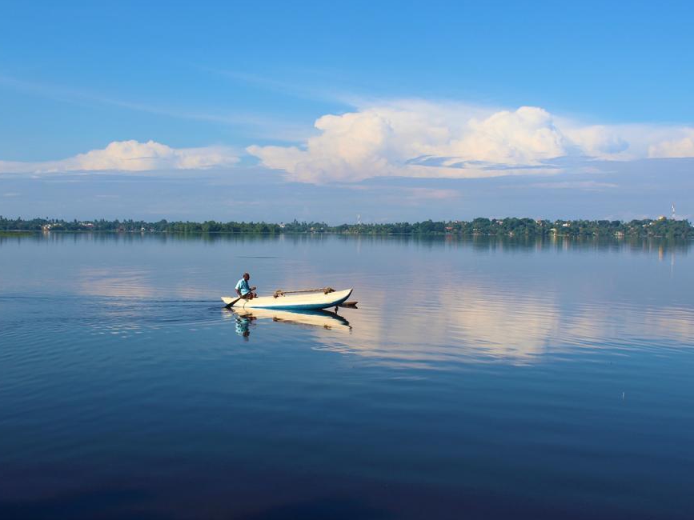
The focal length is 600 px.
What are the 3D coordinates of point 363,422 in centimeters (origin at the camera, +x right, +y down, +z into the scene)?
(45, 460, 1711)

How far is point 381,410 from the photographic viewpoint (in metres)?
18.3

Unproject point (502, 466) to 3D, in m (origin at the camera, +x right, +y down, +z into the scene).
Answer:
(3.65, 4.87, 14.25)

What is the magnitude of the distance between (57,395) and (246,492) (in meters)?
9.55

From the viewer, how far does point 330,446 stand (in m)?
15.2

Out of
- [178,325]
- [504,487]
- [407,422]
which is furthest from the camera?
[178,325]

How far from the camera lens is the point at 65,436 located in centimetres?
1547

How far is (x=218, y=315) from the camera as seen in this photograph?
124 ft

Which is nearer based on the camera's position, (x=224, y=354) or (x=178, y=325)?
(x=224, y=354)

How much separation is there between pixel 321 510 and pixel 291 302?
2775 cm

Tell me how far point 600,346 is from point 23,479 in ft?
82.6

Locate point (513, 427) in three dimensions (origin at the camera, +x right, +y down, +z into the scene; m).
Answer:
(4.67, 4.71, 17.00)

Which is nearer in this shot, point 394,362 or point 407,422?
point 407,422

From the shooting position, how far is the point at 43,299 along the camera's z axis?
44.2 meters

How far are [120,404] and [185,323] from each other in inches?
643

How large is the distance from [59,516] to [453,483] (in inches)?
318

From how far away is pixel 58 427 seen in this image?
52.9 ft

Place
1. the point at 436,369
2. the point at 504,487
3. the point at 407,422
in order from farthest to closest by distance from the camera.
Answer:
the point at 436,369
the point at 407,422
the point at 504,487

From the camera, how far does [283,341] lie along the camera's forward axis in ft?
98.2

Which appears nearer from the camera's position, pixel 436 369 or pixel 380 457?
pixel 380 457

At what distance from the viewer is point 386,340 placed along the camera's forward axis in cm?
3028

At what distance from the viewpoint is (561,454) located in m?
15.1

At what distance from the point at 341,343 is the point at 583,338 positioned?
12.6 metres
